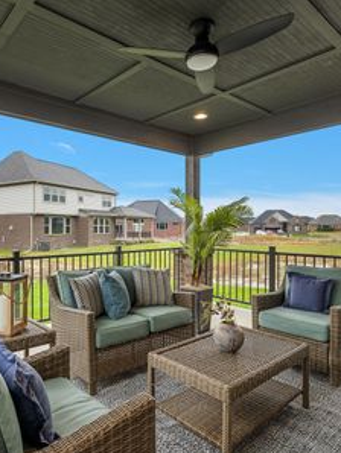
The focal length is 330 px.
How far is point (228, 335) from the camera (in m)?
2.348
